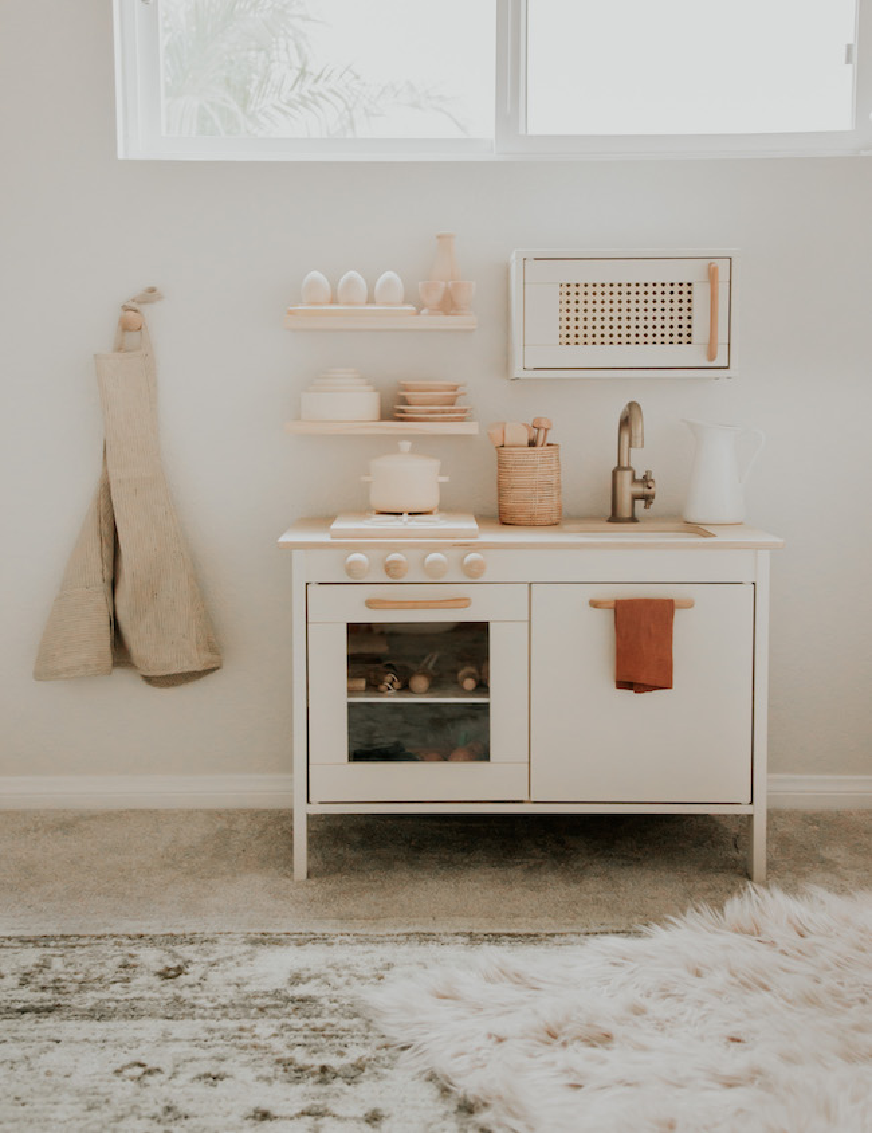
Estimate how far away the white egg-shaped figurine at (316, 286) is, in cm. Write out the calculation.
Opposite edges: (316, 270), (316, 306)
True size ≈ 8.5 cm
Size in the image = 306 - 270 = 36 px
Focal length ≈ 1120 px
Depth = focal length * true size / size in the image = 1120 * 8.5 / 36 = 264.4 cm
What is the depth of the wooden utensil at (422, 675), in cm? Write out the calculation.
Opposite edges: (431, 652), (419, 694)
True size ≈ 9.5 cm
Size in the image = sqrt((431 - 419)^2 + (694 - 652)^2) = 44 px
Depth = focal length * true size / size in the image = 1120 * 9.5 / 44 = 241.8 cm
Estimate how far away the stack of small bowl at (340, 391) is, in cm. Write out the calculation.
Opposite edges: (300, 396), (380, 397)
True size ≈ 19.4 cm
Size in the image = sqrt((380 - 300)^2 + (397 - 396)^2) = 80 px
Depth = focal length * true size / size in the image = 1120 * 19.4 / 80 = 271.6 cm
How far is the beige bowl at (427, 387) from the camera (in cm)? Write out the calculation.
Opposite edges: (399, 386), (463, 387)
True size ≈ 15.8 cm
Size in the image = sqrt((463 - 399)^2 + (387 - 386)^2) = 64 px
Depth = focal length * true size / size in the image = 1120 * 15.8 / 64 = 276.5 cm
